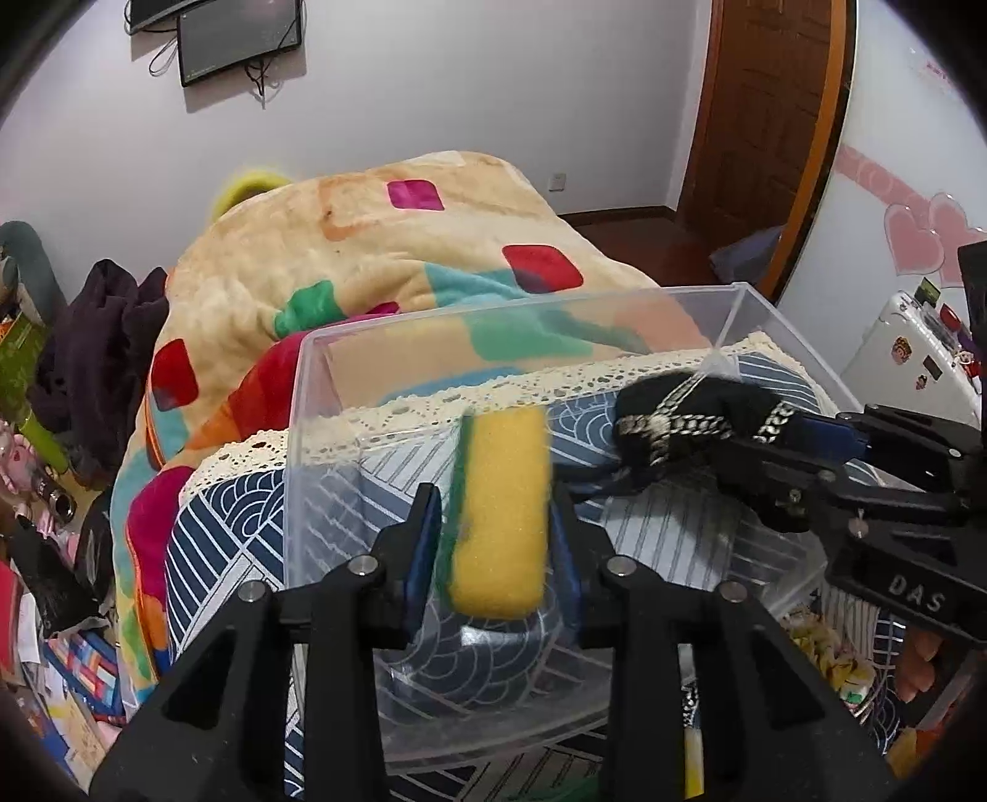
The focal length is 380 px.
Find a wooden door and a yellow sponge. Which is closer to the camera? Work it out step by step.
Wooden door: pixel (759, 124), depth ≈ 108.3 cm
Yellow sponge: pixel (503, 512), depth ≈ 9.8 cm
Depths: 9.8 < 108.3
Closer to the camera: yellow sponge
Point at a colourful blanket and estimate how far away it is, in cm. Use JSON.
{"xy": [395, 260], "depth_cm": 41.0}
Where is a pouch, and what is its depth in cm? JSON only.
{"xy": [685, 420], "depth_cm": 13.9}
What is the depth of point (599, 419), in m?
0.210
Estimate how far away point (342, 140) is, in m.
0.985
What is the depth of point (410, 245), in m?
0.439
